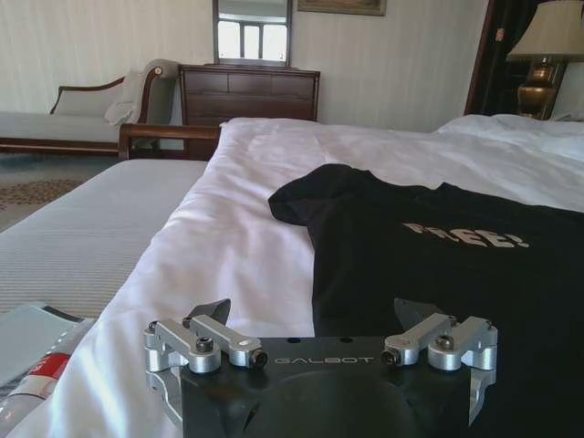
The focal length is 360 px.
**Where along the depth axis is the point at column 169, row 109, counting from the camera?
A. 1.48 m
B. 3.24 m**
B

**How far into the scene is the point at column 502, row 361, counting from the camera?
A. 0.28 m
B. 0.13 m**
A

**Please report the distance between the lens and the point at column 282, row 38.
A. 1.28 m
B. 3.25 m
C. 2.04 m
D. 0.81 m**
B

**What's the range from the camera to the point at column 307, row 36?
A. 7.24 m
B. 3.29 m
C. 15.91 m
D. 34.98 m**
B

